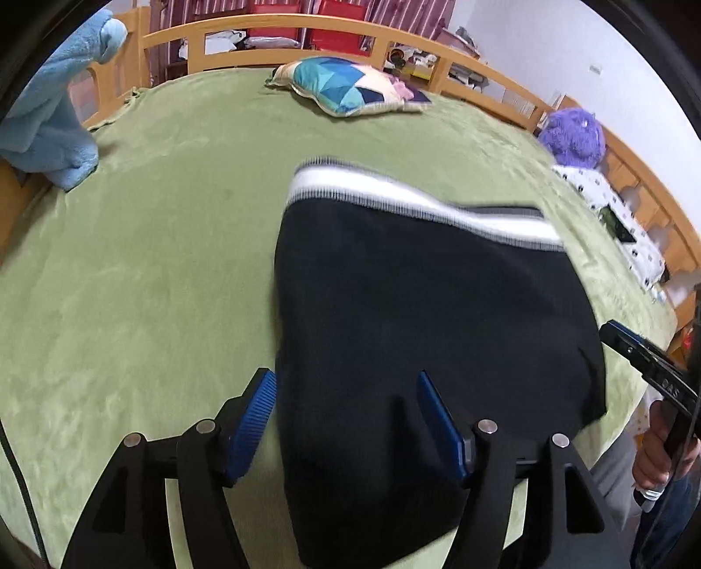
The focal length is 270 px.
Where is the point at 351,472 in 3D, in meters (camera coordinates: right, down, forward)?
(0.002, 0.082, 0.115)

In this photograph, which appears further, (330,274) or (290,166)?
(290,166)

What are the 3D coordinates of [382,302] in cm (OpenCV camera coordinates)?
(2.3, -0.2, 17.2)

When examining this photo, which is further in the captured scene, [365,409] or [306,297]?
[306,297]

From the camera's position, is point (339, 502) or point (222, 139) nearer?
point (339, 502)

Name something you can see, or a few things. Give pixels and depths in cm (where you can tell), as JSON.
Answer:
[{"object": "spotted white cloth", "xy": [614, 210]}, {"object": "wooden rail", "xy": [262, 32]}, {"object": "purple plush", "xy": [572, 138]}, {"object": "patchwork pillow", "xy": [350, 86], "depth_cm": 43.2}, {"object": "black pants", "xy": [416, 328], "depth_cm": 16.7}, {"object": "white striped band", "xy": [394, 201]}]

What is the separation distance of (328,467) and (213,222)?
0.838ft

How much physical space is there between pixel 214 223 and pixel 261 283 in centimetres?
10.1

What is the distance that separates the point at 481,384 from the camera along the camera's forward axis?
0.155 m

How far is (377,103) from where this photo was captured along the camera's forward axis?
47.2 cm

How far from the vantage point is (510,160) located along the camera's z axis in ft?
1.960

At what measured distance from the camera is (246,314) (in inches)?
8.20

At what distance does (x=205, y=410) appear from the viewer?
16.1cm

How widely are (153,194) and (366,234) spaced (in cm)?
29.1

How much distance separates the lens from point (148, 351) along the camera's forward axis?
0.172 meters

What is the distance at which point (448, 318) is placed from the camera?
176mm

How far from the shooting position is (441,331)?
17.0 cm

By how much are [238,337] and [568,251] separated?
23.07 inches
